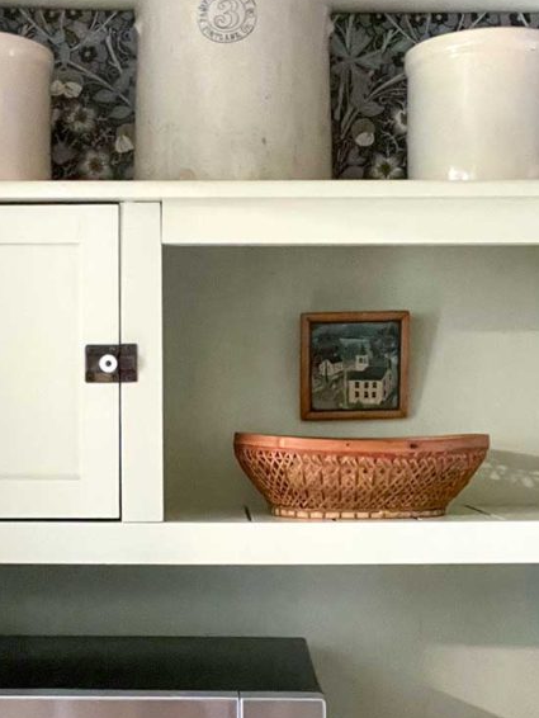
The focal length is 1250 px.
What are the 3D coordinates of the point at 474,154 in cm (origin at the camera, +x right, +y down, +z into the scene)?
(30, -29, 184)

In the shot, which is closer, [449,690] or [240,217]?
[240,217]

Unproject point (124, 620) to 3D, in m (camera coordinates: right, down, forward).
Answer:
(-0.25, 0.45, 2.10)

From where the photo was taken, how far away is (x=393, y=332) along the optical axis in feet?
6.92

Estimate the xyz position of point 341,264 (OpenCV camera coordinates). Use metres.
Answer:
(0.12, -0.16, 2.14)

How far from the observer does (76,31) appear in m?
2.14

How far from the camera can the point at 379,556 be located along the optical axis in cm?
177

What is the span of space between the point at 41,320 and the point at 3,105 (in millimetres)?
342

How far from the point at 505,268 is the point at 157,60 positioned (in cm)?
69

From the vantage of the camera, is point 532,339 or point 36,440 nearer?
point 36,440

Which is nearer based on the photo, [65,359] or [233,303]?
[65,359]

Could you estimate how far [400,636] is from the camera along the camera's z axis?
211cm

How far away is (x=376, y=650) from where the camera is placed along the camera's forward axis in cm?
211

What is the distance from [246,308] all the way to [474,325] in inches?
15.3

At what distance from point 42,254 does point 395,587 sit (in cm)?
84

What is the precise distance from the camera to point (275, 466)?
5.93 feet

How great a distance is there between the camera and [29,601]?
2.09m

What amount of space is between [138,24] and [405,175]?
20.9 inches

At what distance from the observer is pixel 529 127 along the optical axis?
184cm

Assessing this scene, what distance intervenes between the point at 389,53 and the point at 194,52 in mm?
453

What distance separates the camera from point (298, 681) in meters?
1.71
